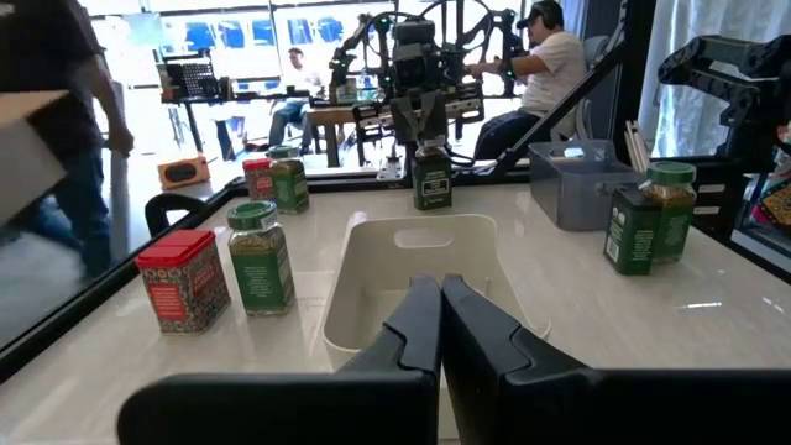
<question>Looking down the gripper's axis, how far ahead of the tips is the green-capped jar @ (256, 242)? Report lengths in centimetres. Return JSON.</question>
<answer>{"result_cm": 24.9}</answer>
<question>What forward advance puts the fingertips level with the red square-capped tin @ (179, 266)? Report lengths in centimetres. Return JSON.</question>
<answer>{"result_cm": 23.2}</answer>
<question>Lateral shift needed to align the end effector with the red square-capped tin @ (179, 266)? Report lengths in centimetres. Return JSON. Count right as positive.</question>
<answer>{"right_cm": -21.0}</answer>
